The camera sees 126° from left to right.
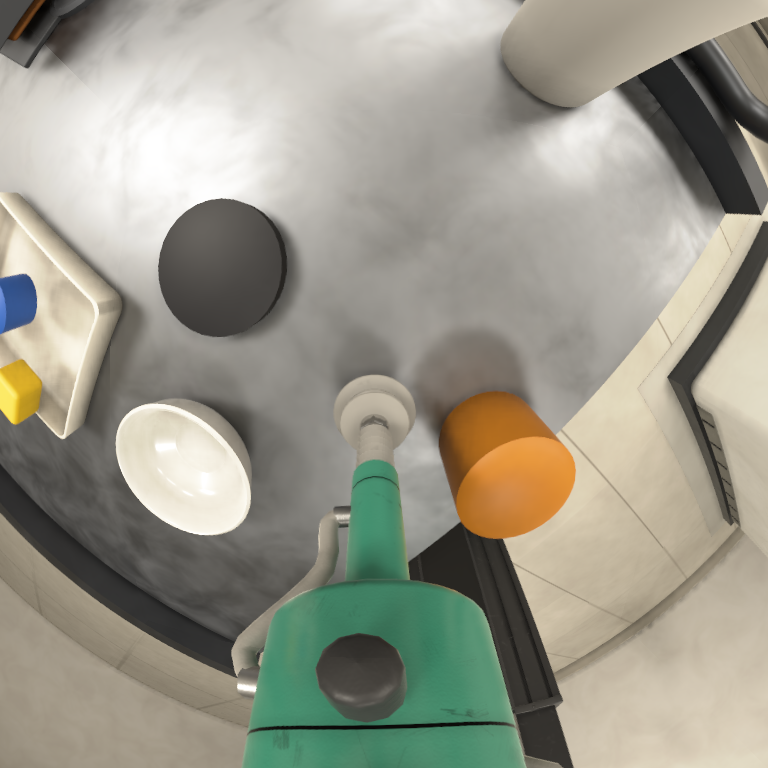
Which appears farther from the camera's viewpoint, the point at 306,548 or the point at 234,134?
the point at 306,548

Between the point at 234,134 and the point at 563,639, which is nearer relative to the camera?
the point at 234,134

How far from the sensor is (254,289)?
17.5cm

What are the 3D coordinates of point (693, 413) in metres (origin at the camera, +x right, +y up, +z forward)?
(1.356, -0.129, 1.104)

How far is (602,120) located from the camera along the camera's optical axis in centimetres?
15.0

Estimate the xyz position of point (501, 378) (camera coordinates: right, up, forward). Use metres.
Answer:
(0.074, 0.003, 0.212)

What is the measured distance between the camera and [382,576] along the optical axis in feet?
0.26

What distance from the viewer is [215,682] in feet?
7.09

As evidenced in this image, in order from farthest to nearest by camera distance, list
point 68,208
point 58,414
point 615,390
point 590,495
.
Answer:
point 590,495, point 615,390, point 58,414, point 68,208

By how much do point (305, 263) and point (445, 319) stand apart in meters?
0.09

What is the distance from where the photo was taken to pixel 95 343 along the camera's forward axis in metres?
0.17

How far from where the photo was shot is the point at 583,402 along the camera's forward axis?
0.722 ft

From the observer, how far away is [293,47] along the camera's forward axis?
0.439ft

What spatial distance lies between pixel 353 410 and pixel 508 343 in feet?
0.34

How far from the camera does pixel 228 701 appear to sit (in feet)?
7.89

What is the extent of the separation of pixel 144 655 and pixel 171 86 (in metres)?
4.05

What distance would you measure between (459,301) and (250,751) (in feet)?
0.68

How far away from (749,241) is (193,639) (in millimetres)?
2288

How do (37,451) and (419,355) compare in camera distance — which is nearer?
(419,355)

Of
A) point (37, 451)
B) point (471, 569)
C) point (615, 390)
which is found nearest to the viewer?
point (37, 451)

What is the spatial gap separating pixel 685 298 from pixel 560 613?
6.438ft

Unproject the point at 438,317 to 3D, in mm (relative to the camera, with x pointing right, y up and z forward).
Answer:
(32, 38, 198)

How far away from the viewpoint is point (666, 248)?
17.9cm
